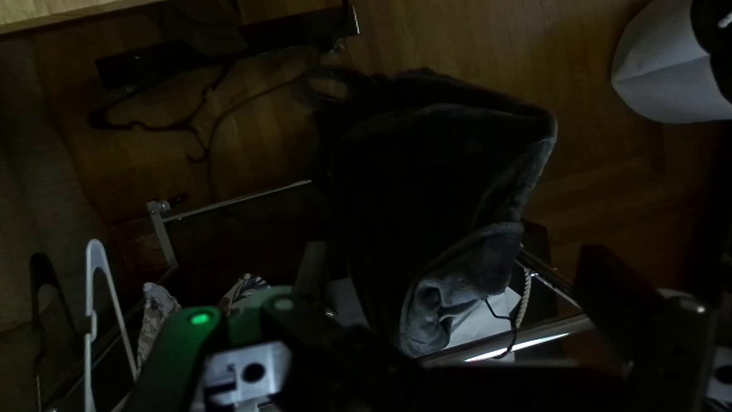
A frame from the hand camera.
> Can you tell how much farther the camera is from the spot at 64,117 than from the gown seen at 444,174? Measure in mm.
The spot at 64,117 is farther by 444 millimeters.
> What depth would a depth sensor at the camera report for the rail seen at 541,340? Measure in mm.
Its depth is about 553 millimeters.
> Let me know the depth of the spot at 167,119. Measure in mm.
1236 millimeters from the camera.
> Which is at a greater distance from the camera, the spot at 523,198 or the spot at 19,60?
The spot at 19,60, I'd say.
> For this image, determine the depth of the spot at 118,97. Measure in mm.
Close to 1212 millimeters.
